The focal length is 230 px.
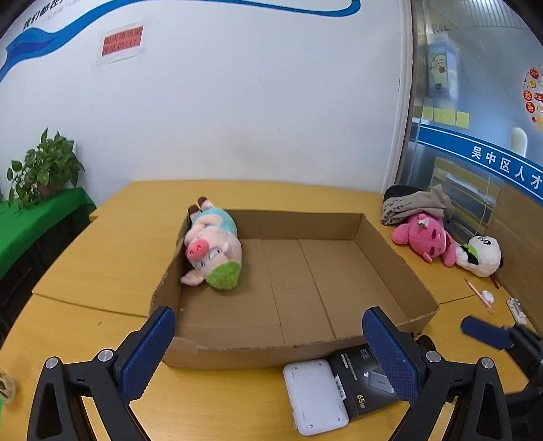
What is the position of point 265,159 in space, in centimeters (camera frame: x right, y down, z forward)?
(-2.8, -28.3, 102.0)

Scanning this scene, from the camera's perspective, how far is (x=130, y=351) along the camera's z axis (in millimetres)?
62

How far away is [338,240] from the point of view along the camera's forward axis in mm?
595

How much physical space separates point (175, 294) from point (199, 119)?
0.821m

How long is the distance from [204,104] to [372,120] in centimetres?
80.2

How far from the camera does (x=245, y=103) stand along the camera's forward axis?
0.891m

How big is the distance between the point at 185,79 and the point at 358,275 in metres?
0.997

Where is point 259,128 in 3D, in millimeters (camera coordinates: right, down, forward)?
(-54, -415, 951)

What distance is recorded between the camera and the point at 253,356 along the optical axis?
0.731 feet

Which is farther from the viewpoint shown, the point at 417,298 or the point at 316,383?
the point at 417,298

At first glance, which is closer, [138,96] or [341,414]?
[341,414]

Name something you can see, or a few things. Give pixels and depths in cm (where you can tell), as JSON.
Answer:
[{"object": "yellow wooden table", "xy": [100, 268], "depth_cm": 39.8}, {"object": "shallow brown cardboard box", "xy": [393, 253], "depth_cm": 43.0}, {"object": "pink plush toy", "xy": [424, 236], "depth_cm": 54.3}, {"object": "white panda plush", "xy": [483, 255]}]

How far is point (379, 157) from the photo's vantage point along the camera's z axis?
3.494ft

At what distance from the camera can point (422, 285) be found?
1.088ft

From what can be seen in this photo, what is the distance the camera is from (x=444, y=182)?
0.827 m

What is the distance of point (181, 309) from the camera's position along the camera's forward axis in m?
0.335

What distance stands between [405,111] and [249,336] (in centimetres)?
124.4

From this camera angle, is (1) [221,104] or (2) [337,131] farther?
(2) [337,131]
